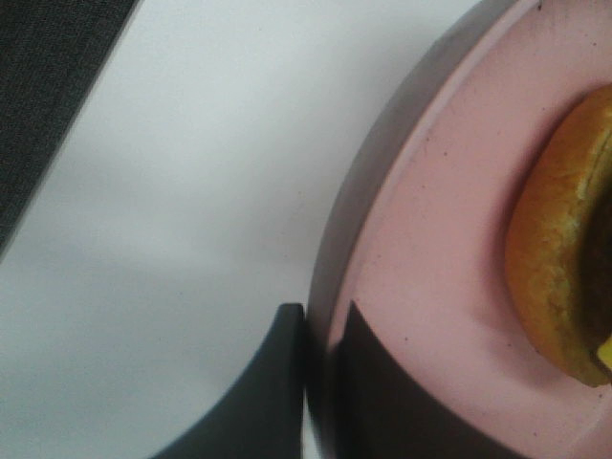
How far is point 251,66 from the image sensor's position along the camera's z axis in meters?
0.181

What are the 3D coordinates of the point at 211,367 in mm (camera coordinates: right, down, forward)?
(-42, 69, 213)

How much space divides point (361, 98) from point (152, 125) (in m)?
0.088

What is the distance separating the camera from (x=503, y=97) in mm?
120

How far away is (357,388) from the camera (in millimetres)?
79

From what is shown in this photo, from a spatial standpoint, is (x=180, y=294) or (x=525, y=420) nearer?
(x=525, y=420)

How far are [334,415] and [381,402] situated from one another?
0.070 ft

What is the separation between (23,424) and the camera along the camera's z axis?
0.603 feet

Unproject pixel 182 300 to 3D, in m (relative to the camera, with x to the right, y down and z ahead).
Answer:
(-0.051, 0.036, 0.197)

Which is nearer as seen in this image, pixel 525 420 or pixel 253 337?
pixel 525 420

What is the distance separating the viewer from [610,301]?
0.130m

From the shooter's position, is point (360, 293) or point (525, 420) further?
point (525, 420)

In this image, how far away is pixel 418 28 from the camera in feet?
0.680

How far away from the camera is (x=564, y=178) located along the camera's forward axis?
12.9 centimetres

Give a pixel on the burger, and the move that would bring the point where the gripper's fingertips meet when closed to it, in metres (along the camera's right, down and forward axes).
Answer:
(559,259), offset (0.067, -0.019, 0.007)

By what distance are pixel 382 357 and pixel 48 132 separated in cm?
13.3

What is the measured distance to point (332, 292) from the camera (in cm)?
9.1

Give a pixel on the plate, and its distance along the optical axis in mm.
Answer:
(430,239), 124 mm

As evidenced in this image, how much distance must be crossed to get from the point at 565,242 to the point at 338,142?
104 mm
